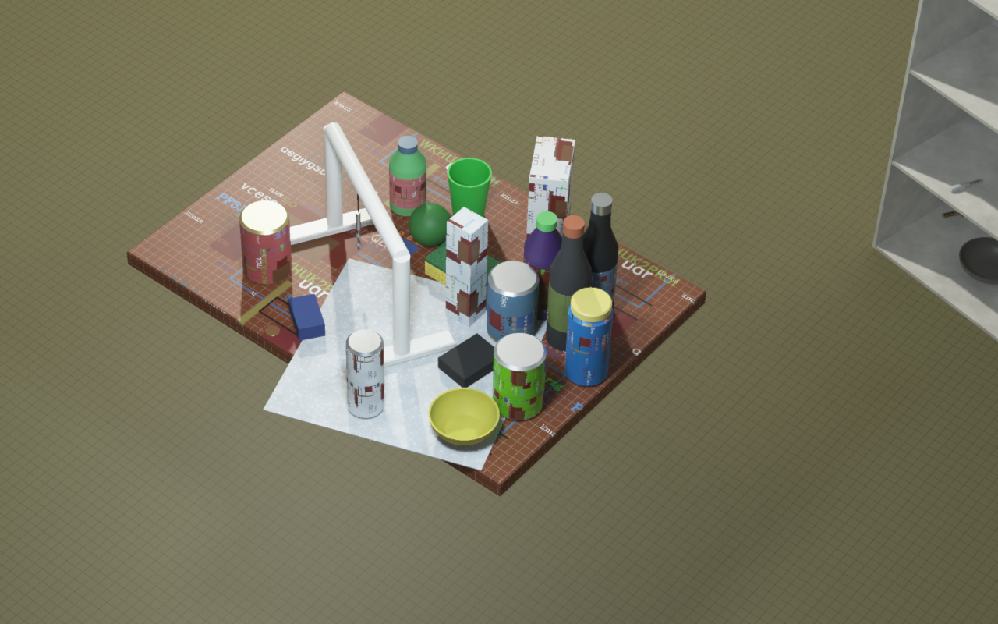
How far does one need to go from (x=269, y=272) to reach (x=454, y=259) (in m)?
0.300

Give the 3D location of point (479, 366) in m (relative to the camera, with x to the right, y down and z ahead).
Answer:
(-0.029, 0.079, 3.368)

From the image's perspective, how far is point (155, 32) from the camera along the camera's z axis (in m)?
5.309

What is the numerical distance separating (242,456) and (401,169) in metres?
1.039

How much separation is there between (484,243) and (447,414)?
255 mm

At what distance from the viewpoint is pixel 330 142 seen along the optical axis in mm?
3434

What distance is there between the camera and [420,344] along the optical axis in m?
3.411

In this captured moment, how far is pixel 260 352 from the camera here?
4.606m

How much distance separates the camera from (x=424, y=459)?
14.502 feet

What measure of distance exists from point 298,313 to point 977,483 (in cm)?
158.6

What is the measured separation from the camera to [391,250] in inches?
128.72

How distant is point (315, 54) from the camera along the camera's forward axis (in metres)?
5.269

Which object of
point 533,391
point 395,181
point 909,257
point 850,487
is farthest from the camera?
point 909,257

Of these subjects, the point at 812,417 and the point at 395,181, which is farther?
the point at 812,417

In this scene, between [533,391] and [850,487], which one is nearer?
[533,391]

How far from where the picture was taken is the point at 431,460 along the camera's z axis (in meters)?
4.419

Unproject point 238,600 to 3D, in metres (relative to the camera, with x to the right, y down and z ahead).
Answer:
(-0.465, 0.516, 4.173)

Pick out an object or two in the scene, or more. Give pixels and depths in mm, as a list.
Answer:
- ball (429,224): 3530 mm
- box (466,266): 3371 mm
